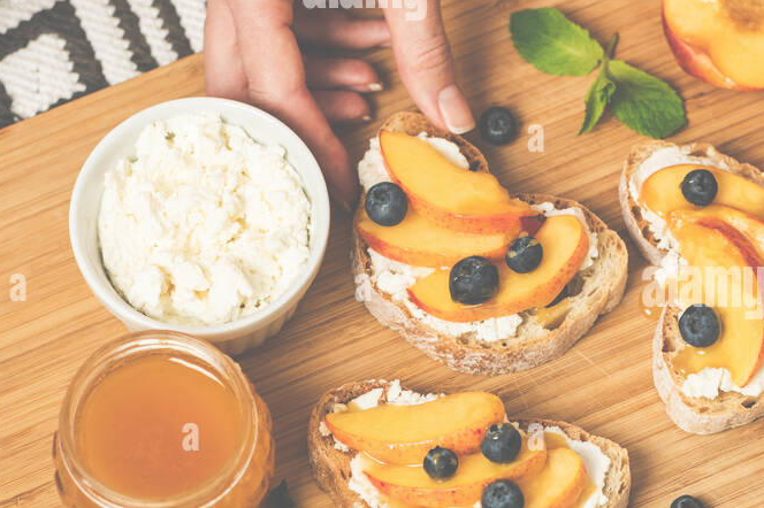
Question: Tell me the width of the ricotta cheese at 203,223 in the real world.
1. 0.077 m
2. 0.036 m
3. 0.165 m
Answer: 1. 0.077 m

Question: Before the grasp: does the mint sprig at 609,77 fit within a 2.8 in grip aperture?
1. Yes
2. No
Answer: 1. Yes

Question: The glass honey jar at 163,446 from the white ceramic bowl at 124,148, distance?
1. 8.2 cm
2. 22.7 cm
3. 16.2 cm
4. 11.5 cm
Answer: 4. 11.5 cm

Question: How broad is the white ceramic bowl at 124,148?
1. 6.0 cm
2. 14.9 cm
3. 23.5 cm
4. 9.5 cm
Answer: 4. 9.5 cm

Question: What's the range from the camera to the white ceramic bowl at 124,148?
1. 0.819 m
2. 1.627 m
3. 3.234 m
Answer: 1. 0.819 m

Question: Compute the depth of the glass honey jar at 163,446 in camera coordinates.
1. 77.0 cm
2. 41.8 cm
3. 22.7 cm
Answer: 1. 77.0 cm

